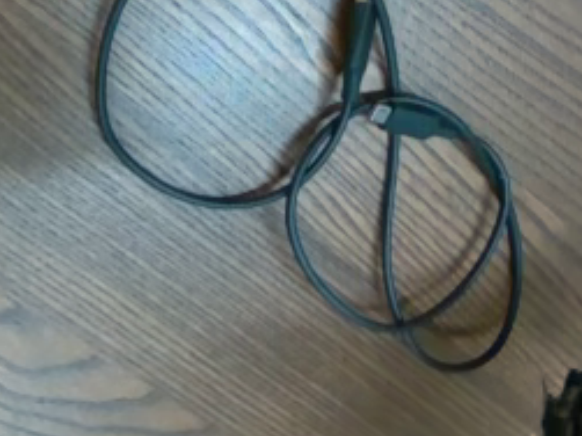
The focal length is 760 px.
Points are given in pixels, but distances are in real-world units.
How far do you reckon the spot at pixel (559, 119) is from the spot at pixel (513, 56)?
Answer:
The spot at pixel (513, 56) lies at a distance from the spot at pixel (559, 119) of about 38 millimeters.
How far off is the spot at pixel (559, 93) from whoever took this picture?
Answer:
Measured from the camera, the spot at pixel (559, 93) is 335 millimeters away.
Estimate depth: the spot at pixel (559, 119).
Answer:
The spot at pixel (559, 119) lies at roughly 339 millimeters from the camera.
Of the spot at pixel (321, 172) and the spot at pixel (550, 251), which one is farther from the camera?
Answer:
Of the pair the spot at pixel (550, 251) and the spot at pixel (321, 172), the one farther out is the spot at pixel (550, 251).
